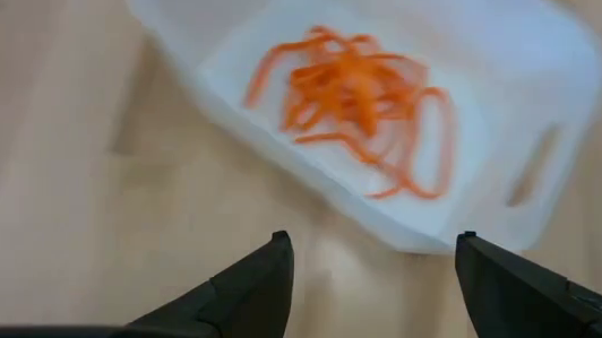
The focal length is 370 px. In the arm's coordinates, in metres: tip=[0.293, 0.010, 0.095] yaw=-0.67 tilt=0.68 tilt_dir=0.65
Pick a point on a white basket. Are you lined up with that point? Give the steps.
White basket: pixel (507, 52)
Spot straight below the gripper: (326, 274)
Gap right in the image: about 0.137 m
Gap up in the image: about 0.166 m
Image right, in the arm's axes = (cos(yaw), sin(yaw)) = (cos(-0.67), sin(-0.67)) = (0.784, -0.621)
Image up, in the arm's axes = (-sin(yaw), cos(yaw)) = (0.621, 0.784)
Move = gap right * image right + gap up * image up = 0.137 * (0.784, -0.621) + 0.166 * (0.621, 0.784) = (0.210, 0.045) m
Goal = tip + move = (0.293, 0.010) + (0.210, 0.045) = (0.503, 0.055) m
Length of the move = sqrt(0.210^2 + 0.045^2) = 0.215 m
Lined up (within 0.02 m)? 0.215 >= 0.02, so no
